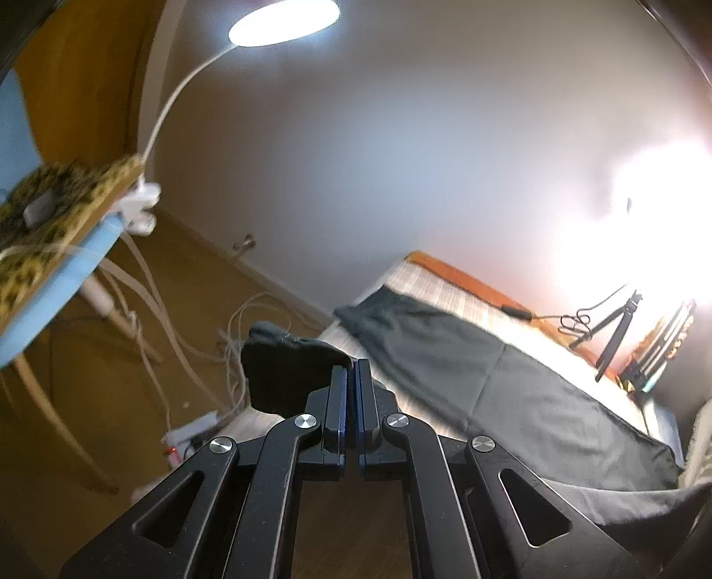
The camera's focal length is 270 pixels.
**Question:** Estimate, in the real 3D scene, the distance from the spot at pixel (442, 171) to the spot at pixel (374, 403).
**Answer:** about 0.515 meters

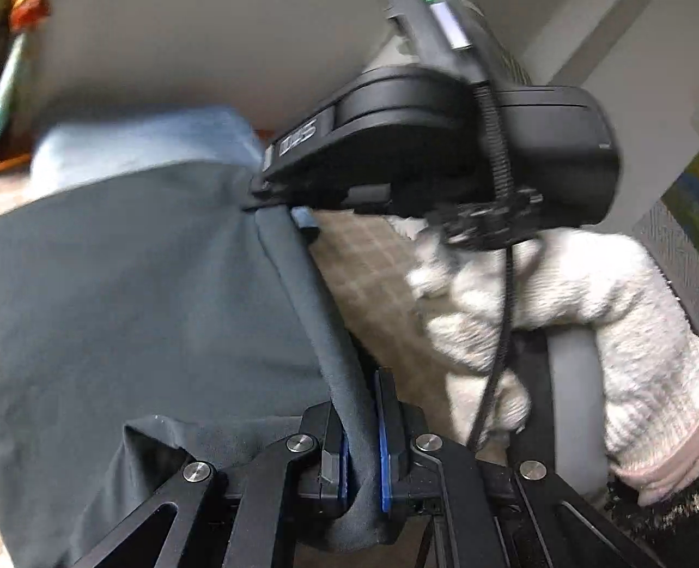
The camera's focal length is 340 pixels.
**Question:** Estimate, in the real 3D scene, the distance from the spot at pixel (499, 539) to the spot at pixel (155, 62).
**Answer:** about 0.436 meters

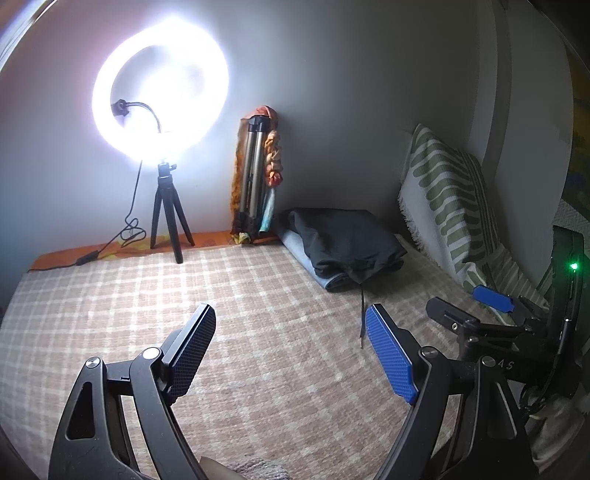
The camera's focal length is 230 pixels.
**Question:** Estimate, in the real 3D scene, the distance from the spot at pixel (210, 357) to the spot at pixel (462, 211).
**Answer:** about 0.764 meters

